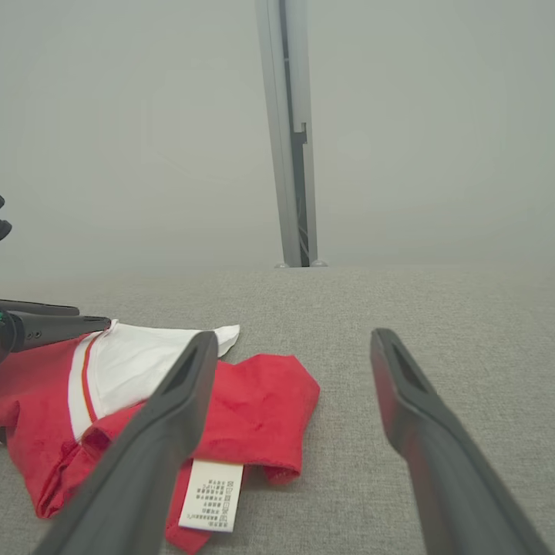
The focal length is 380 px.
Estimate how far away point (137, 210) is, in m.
0.757
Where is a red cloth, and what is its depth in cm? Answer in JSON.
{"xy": [13, 395], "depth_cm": 23.0}
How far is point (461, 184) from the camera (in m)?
0.654
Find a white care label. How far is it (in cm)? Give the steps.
Position in the image: (212, 492)
Edge pixels: (187, 491), (237, 500)
Size in pixels = sqrt((237 - 187)**2 + (500 - 491)**2) = 51 px
True size ~ 2.4 cm
Distance from the camera = focal length * true size / size in pixels = 380 * 2.4 / 51 = 17.9 cm
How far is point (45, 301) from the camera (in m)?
0.427
